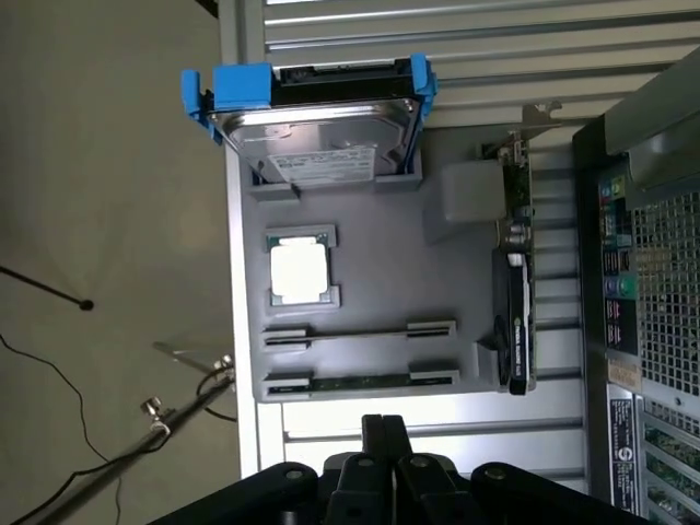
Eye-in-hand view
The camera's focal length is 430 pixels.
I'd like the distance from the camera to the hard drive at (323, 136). 22.5 centimetres
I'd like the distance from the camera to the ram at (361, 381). 33.0 centimetres
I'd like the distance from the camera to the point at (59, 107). 127.0 centimetres
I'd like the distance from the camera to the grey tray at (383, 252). 34.1 centimetres
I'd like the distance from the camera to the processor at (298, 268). 33.0 centimetres
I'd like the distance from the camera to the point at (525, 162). 25.4 centimetres
